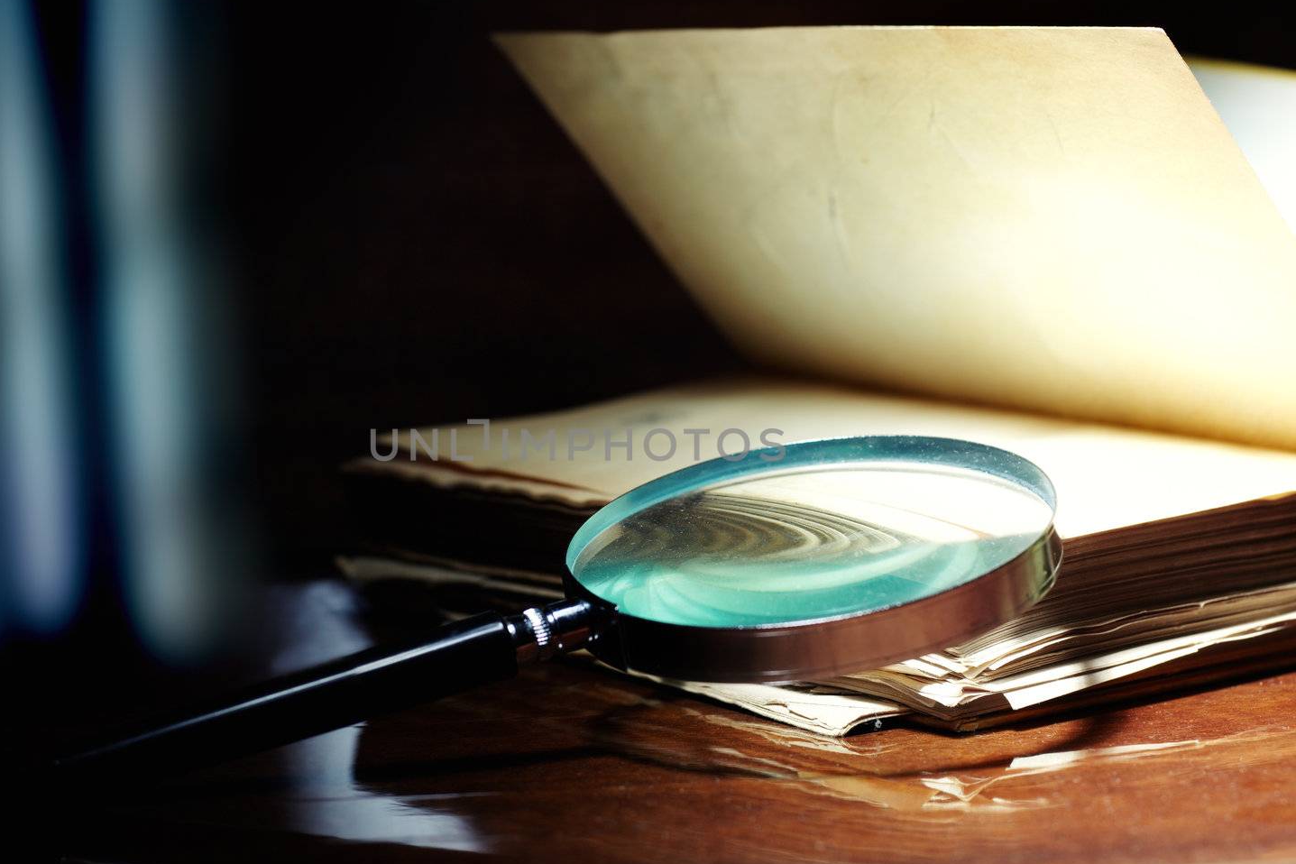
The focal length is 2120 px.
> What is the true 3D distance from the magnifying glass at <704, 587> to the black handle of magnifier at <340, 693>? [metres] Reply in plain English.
roughly 0.067 m
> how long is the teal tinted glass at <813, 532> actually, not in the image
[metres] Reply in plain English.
Around 0.090 m long.
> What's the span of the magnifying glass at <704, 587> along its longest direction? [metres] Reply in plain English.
About 0.178 m, I think.
